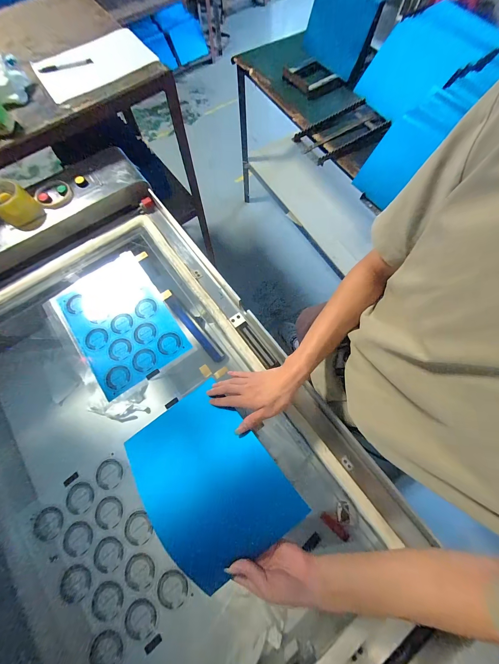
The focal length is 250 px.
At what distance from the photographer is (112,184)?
2.204ft

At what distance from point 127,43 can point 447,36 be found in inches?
46.92

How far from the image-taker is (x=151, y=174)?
90.5cm

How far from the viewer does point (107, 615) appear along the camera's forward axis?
1.398 feet

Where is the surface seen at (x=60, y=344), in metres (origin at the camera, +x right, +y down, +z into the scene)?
(-0.638, 0.043, 0.845)

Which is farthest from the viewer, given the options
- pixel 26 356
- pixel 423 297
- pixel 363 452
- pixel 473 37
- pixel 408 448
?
pixel 473 37

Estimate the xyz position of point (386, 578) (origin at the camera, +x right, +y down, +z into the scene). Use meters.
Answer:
(0.183, 0.332, 0.336)

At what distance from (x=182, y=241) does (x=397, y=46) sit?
1189mm

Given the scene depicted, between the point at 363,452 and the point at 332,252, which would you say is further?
the point at 332,252

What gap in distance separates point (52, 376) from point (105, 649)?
0.692m

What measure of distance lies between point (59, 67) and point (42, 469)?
1.076 m

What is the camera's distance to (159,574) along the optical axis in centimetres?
43.9

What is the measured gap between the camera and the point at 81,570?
448mm

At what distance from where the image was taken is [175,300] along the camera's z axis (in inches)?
27.27

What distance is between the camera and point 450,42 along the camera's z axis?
3.167 ft

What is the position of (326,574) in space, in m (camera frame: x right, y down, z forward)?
(0.110, 0.346, 0.357)

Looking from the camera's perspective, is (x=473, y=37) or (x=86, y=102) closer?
(x=86, y=102)

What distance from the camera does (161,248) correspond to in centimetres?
65.8

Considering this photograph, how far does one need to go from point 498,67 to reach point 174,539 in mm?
1534

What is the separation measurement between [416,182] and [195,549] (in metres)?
0.589

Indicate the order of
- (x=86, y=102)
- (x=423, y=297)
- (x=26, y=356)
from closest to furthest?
(x=423, y=297), (x=86, y=102), (x=26, y=356)

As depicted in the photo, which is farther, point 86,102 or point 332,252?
point 332,252

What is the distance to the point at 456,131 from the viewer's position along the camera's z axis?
227 millimetres
